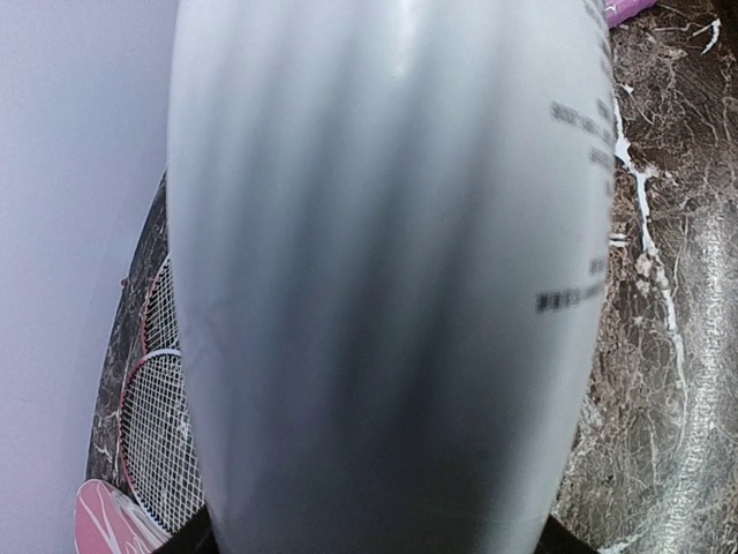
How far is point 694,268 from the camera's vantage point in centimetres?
17.5

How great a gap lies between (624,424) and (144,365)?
0.47 meters

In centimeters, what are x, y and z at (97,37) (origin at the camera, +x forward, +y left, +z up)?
(43.6, 40.1, 37.0)

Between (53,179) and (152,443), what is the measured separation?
0.39 meters

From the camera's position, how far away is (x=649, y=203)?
7.88 inches

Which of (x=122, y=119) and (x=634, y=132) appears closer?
(x=634, y=132)

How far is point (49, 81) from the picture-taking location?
393mm

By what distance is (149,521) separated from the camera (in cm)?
33.9

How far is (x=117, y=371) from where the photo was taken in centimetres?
46.6

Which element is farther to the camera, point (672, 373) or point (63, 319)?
point (63, 319)

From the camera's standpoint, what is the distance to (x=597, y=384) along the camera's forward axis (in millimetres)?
191

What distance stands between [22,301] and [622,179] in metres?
0.67

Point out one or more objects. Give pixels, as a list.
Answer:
- white tube [392, 290]

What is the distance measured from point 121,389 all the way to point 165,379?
12.6 centimetres

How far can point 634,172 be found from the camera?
0.688 ft

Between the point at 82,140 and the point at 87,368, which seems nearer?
the point at 82,140

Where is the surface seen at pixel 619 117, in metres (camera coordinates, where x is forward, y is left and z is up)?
(0.223, -0.186, 0.115)

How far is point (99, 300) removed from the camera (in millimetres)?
510
